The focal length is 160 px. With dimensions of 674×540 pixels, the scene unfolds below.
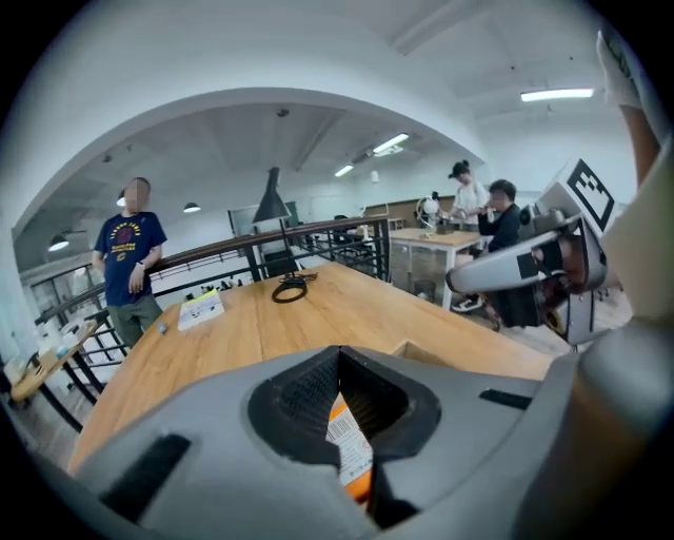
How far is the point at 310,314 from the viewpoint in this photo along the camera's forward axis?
458mm

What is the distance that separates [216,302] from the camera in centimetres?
54.9

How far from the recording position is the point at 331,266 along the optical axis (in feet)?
2.88

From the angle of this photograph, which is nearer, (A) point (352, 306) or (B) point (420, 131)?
(A) point (352, 306)

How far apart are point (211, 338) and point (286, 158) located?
254.33 inches

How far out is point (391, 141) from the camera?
3.25 metres

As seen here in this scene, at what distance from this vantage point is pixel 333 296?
1.798 feet

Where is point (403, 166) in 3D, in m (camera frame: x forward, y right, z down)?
(4.650, 2.272, -3.544)

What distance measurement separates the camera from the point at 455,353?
0.809 feet

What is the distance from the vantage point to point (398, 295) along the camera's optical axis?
0.49 metres

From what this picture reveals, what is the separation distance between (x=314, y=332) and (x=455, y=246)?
49.06 inches

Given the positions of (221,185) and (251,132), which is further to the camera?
(221,185)

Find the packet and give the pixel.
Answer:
(353,448)

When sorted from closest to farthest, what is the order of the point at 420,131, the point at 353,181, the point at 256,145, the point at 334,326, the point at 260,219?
the point at 334,326
the point at 260,219
the point at 420,131
the point at 256,145
the point at 353,181

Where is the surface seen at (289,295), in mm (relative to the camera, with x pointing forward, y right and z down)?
(589, -185, 100)

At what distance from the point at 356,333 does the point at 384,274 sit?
4.790 ft

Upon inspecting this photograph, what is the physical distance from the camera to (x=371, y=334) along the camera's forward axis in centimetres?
34.8

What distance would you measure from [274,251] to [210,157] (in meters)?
4.07
